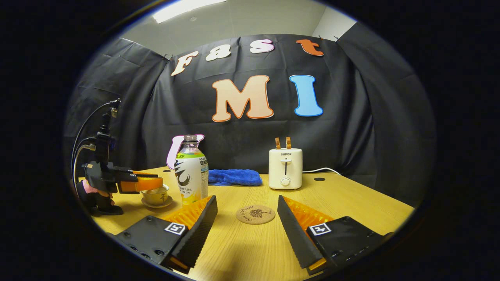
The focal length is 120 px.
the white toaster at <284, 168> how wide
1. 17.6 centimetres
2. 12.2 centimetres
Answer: 2
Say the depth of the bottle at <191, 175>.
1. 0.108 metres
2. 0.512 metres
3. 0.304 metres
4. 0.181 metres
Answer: 4
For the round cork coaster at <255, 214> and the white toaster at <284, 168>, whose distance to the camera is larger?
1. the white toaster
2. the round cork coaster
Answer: 1
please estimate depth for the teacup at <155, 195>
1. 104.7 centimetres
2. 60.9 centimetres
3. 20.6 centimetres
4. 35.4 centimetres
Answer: 3
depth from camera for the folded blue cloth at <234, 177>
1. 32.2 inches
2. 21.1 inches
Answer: 2
